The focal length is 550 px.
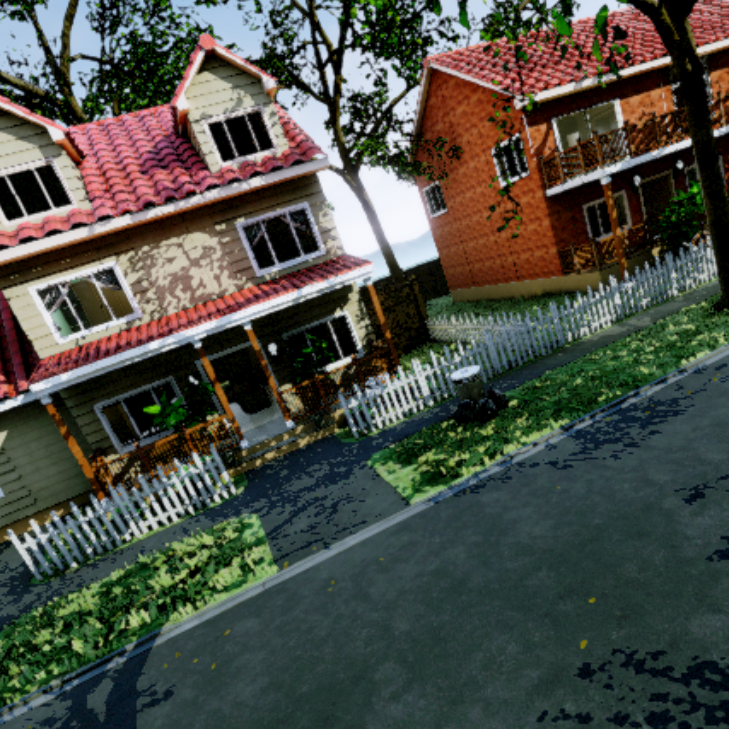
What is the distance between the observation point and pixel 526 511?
7.06 metres

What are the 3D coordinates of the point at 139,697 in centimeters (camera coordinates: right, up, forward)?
(-264, -394, 630)

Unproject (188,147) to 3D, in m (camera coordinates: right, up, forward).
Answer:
(-4.53, 5.60, 15.97)

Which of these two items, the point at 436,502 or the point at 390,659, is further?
the point at 436,502

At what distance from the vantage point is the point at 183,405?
14067 mm

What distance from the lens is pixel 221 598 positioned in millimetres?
7884

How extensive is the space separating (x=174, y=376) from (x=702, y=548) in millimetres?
12994

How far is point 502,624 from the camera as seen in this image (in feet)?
16.8

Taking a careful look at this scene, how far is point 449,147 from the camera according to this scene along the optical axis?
24.5 metres

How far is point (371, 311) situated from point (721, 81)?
53.9 ft

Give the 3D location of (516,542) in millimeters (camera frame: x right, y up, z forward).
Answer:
(1909, -2226, 6446)

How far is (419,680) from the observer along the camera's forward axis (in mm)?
4828

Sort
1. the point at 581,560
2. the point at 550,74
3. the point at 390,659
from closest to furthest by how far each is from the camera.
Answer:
1. the point at 390,659
2. the point at 581,560
3. the point at 550,74

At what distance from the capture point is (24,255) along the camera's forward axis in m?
13.6

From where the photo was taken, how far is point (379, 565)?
713cm

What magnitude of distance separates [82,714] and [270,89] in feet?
45.8

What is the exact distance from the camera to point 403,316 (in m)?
20.3

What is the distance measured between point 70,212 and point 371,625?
12331 millimetres

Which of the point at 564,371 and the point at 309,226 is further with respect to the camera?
the point at 309,226

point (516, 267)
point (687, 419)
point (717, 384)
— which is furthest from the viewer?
point (516, 267)

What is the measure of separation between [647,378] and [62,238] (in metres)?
13.1

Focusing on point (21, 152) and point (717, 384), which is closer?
point (717, 384)

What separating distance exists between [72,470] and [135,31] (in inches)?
1032
